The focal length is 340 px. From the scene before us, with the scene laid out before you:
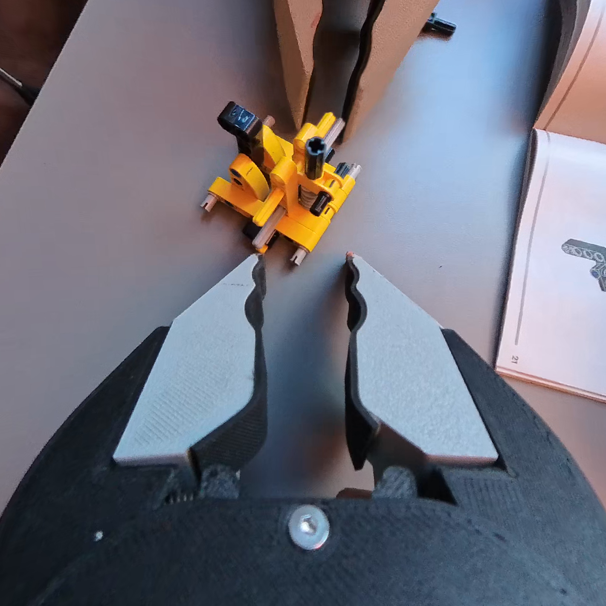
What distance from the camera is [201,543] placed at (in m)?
0.049

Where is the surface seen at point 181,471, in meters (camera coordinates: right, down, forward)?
(-0.022, 0.030, 0.063)

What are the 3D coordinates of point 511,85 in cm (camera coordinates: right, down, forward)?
(10.7, -11.2, 17.1)

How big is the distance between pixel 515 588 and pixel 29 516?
0.233 feet

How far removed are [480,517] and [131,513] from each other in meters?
0.055

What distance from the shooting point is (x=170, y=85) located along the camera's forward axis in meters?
0.175

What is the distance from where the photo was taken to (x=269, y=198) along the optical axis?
0.434 feet

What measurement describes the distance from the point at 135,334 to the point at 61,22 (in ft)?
0.782

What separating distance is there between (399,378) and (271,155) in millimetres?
99

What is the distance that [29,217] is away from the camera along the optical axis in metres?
0.162

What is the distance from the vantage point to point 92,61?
17.8 cm

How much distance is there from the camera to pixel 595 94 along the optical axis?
15.0 centimetres

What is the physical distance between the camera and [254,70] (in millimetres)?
176

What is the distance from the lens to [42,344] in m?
0.151

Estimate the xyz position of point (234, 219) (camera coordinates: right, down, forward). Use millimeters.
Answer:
(-32, -40, 161)

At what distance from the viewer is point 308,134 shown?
0.406ft

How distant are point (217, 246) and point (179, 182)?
0.039 m
